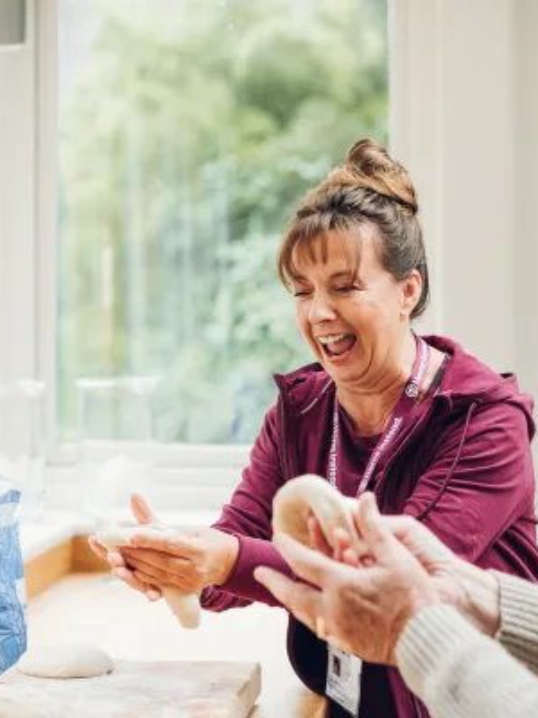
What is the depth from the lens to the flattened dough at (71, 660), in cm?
166.8
